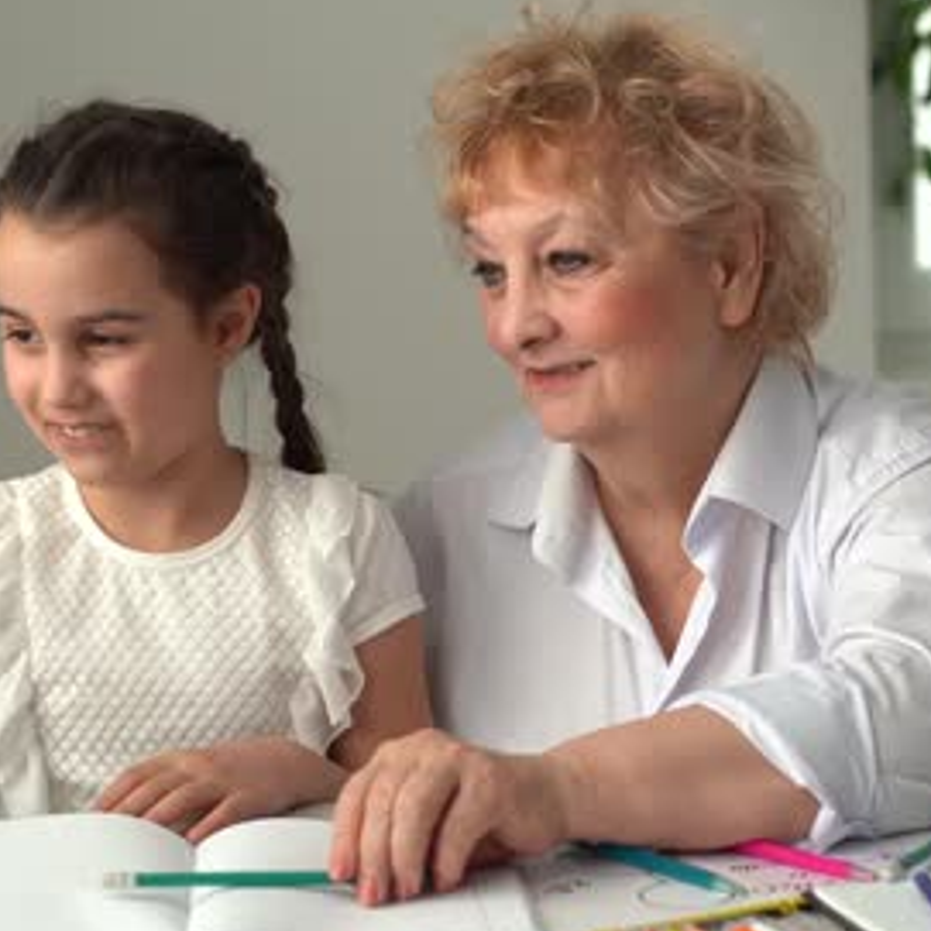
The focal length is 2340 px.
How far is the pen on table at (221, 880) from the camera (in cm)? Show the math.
Opposite edges: (104, 880), (333, 880)
Physical span parallel to the image plane ≈ 11.9 cm
Span in the image = 333 - 104 = 229 px
Depth = focal length · physical span / span in the image = 2340 · 11.9 / 229 = 121.6 cm
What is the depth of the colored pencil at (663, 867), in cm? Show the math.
Opposite edges: (584, 845), (741, 891)
Physical span parallel to the image plane ≈ 9.0 cm
Span in the image = √((741 - 584)² + (891 - 845)²) = 164 px
Depth = focal length · physical span / span in the image = 2340 · 9.0 / 164 = 128.4 cm
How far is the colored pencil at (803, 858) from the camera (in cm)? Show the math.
Opposite edges: (740, 845), (868, 877)
Physical span parallel to the image plane ≈ 7.3 cm
Span in the image = √((868 - 740)² + (877 - 845)²) = 132 px
Depth = focal length · physical span / span in the image = 2340 · 7.3 / 132 = 129.4 cm
